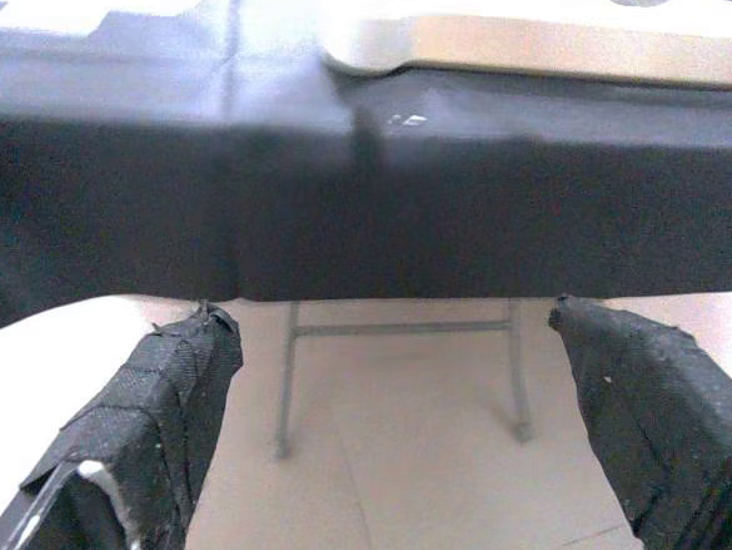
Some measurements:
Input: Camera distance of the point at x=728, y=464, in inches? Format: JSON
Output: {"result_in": 2}
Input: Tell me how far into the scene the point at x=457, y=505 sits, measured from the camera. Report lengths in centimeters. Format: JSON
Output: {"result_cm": 82}
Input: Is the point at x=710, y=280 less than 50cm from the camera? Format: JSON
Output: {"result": true}
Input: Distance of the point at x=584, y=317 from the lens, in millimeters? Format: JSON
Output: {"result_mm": 94}
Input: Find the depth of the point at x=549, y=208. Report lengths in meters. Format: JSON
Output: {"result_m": 0.28}
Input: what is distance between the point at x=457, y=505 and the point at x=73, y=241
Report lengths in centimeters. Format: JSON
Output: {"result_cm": 75}
